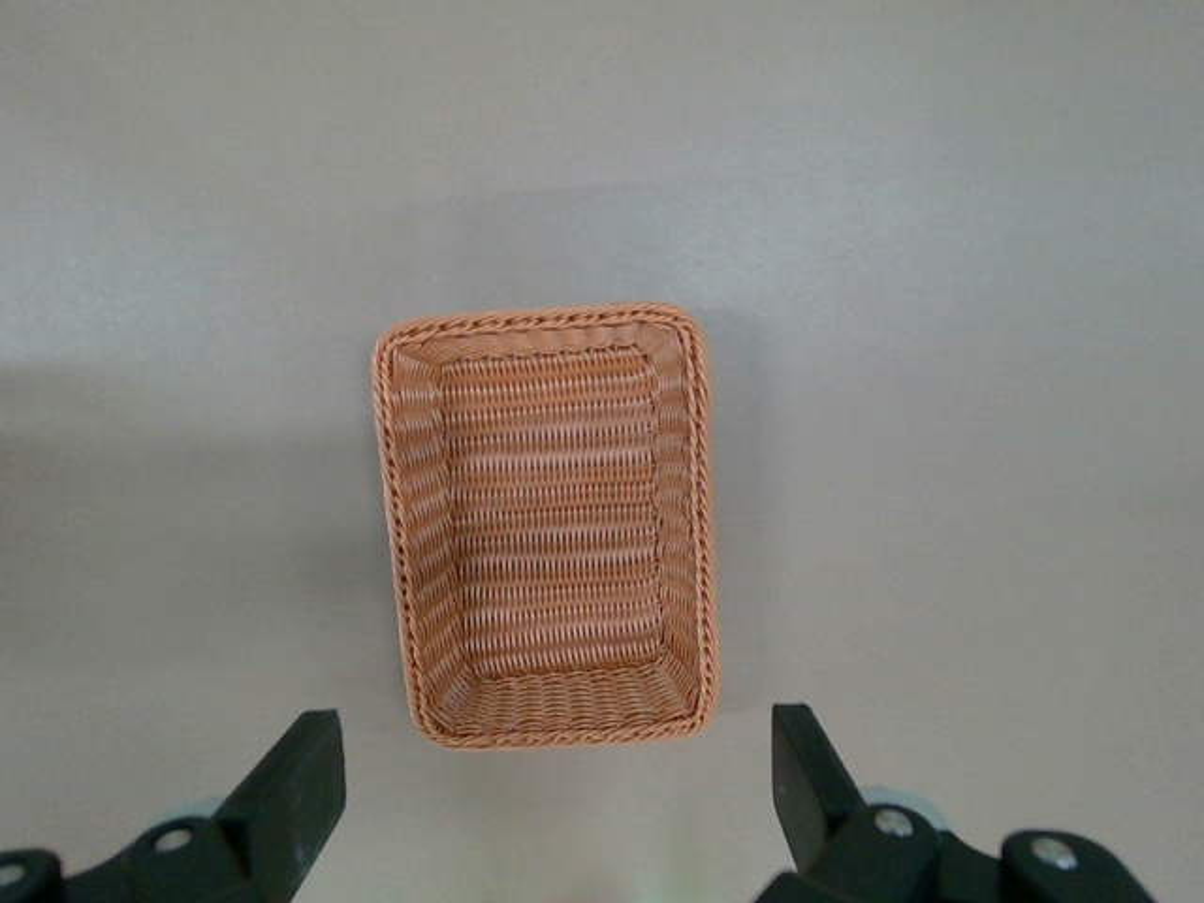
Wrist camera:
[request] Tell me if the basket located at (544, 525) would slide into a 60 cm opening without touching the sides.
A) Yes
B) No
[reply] A
